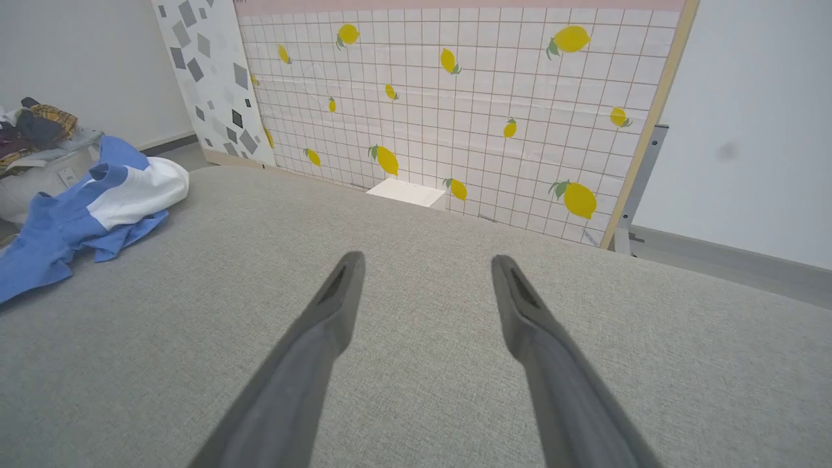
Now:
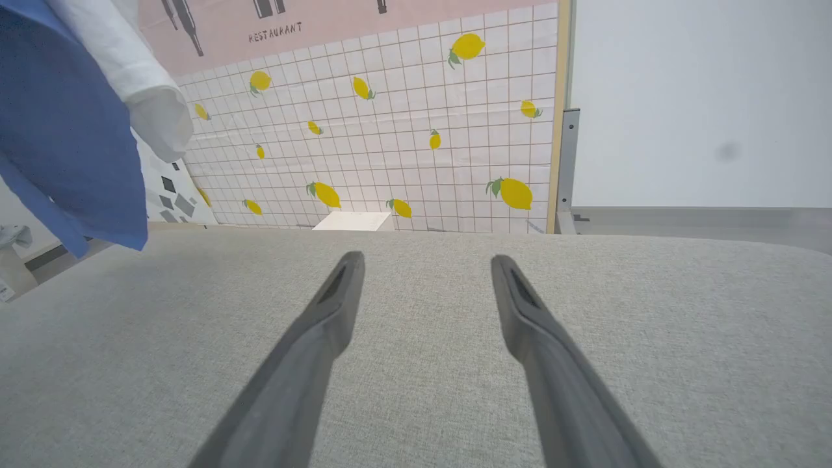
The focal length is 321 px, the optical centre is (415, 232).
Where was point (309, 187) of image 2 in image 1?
[372, 149]
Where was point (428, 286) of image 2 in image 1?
hidden
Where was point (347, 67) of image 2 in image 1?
[439, 37]
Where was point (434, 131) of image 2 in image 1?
[512, 119]
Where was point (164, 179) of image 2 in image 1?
[234, 113]
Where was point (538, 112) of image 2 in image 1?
[627, 122]
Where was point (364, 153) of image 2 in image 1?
[435, 127]
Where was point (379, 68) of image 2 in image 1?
[472, 44]
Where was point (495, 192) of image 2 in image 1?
[558, 194]
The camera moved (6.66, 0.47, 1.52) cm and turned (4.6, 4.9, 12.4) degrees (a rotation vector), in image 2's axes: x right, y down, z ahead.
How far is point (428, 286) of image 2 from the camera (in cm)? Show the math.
In image 1: hidden, so can't triangulate
Depth ≈ 31.5 cm
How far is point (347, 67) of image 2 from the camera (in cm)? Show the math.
In image 1: (439, 37)
Lens distortion: small
Corrected for the turn = (439, 37) rotated by (-4.6, -4.9, -12.4) degrees = (373, 72)
Disparity in x = 373 - 347 = 26 px
Pixels from centre = 373 - 415 = -42 px
Depth = (focal length · move right - pixels from centre · move ahead) / disparity = (321 · 6.66 - (-42) · 1.52) / 26 = (2137.86 - (-63.84)) / 26 = 2201.7 / 26 = 84.7 cm
